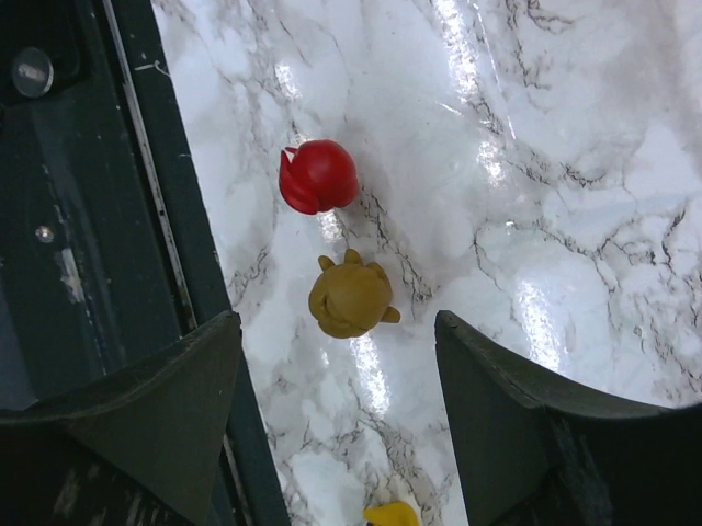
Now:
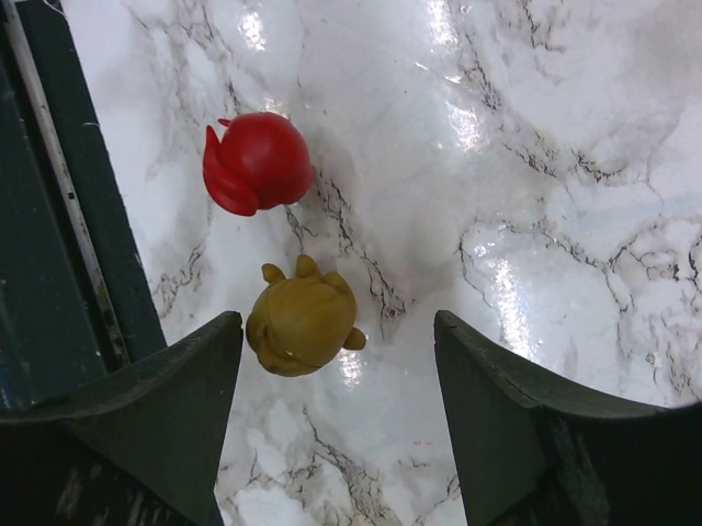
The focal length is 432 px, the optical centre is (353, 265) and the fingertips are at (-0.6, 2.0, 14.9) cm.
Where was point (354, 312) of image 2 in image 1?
[390, 295]
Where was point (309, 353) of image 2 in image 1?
[357, 317]
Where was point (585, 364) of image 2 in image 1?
[582, 337]
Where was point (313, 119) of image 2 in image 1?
[356, 146]
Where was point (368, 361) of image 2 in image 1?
[401, 337]
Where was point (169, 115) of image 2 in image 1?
[245, 147]
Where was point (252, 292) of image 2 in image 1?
[308, 281]
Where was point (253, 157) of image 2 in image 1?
[317, 171]
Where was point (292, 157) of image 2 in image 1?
[344, 171]
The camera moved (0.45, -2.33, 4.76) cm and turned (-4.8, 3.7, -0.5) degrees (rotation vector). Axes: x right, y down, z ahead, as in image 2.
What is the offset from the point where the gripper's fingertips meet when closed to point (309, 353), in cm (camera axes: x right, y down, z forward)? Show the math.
Match in image 1: (357, 317)
Lens distortion: small
Without the rotation = (357, 317) rotated by (4.8, -3.7, 0.5) degrees = (329, 281)
Parallax in y = 281 − 353 = -72 px
Pixels from centre = 281 − 265 = 16 px
Depth = (focal length × move down − pixels from centre × move ahead) / parallax = (432 × (-2.33) − 16 × 4.76) / (-72) = (-1006.56 − 76.16) / (-72) = -1082.72 / (-72) = 15.0 cm
Right of the camera = (x − centre x) × depth / focal length = (309 − 353) × 15.0 / 432 = -1.5 cm
Down from the camera = (y − centre y) × depth / focal length = (353 − 265) × 15.0 / 432 = 3.1 cm
From the fingertips = (right, down, depth) − fingertips = (-1.5, 3.1, 15.0) − (-0.6, 2.0, 14.9) = (-0.9, 1.1, 0.1) cm
Would the fingertips close on that exact spot? yes
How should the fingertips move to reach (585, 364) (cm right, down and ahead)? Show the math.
Match in image 1: (582, 337)
Lens distortion: small
Without the rotation = (582, 337) rotated by (4.8, -3.7, 0.5) degrees = (545, 300)
Parallax in y = 300 − 364 = -64 px
Pixels from centre = 300 − 265 = 35 px
Depth = (focal length × move down − pixels from centre × move ahead) / parallax = (432 × (-2.33) − 35 × 4.76) / (-64) = (-1006.56 − 166.6) / (-64) = -1173.16 / (-64) = 18.3 cm
Right of the camera = (x − centre x) × depth / focal length = (585 − 353) × 18.3 / 432 = 9.8 cm
Down from the camera = (y − centre y) × depth / focal length = (364 − 265) × 18.3 / 432 = 4.2 cm
From the fingertips = (right, down, depth) − fingertips = (9.8, 4.2, 18.3) − (-0.6, 2.0, 14.9) = (10.4, 2.2, 3.4) cm
Would the fingertips close on that exact spot? no
